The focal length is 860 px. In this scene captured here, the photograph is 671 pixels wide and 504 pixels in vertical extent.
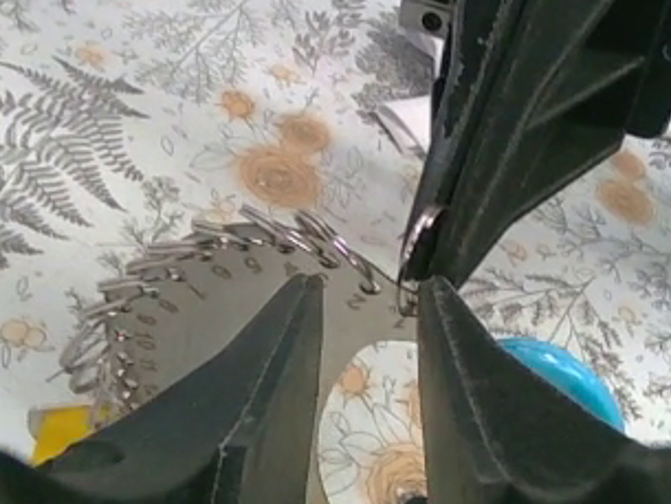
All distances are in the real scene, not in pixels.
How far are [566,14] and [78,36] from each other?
0.351 metres

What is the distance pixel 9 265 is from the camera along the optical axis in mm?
349

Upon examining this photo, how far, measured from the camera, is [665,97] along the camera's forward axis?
8.02 inches

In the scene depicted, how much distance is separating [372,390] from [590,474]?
0.967ft

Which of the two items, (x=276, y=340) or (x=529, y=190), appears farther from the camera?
(x=529, y=190)

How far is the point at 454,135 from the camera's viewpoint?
0.166 m

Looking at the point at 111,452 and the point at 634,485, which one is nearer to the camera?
the point at 634,485

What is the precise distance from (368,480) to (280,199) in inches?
5.83

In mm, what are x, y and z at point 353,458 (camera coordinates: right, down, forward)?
(7, 79, 338)

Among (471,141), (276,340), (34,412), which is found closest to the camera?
(276,340)

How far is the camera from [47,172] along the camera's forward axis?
386mm

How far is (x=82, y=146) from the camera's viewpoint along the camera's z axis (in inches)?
15.92

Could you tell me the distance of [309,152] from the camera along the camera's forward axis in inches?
17.74

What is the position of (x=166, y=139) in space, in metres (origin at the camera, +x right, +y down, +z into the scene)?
(-0.083, -0.056, 0.423)

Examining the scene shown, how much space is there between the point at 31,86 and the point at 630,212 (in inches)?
13.40

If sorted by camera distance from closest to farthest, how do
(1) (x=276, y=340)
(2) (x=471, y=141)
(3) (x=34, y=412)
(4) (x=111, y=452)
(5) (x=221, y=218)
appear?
(4) (x=111, y=452)
(1) (x=276, y=340)
(2) (x=471, y=141)
(3) (x=34, y=412)
(5) (x=221, y=218)

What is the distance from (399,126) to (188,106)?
0.388 ft

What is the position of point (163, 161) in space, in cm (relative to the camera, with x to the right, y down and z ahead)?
(-8.2, -4.4, 41.4)

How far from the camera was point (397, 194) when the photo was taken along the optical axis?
1.477 ft

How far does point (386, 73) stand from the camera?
523 millimetres

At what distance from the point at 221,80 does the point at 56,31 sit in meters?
0.089

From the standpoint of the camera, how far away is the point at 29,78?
0.423m

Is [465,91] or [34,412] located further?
[34,412]
